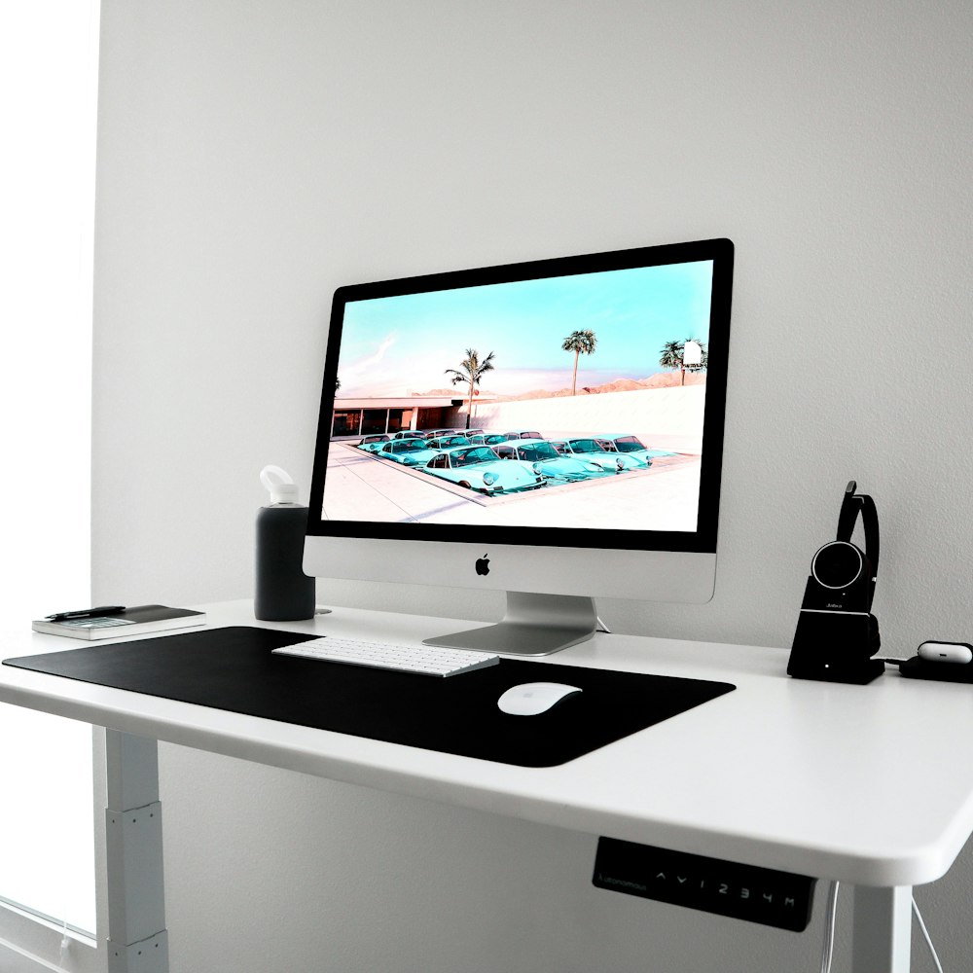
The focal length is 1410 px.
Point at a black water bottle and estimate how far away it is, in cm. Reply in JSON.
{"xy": [282, 554], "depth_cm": 204.8}
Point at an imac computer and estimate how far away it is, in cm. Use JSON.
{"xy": [528, 435], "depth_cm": 184.4}
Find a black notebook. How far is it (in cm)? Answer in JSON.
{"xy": [122, 623], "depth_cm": 195.0}
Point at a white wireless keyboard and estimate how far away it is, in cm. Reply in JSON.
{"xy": [391, 655], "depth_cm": 170.2}
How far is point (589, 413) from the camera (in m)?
1.804
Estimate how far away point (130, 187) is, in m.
2.723
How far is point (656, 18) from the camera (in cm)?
201.7
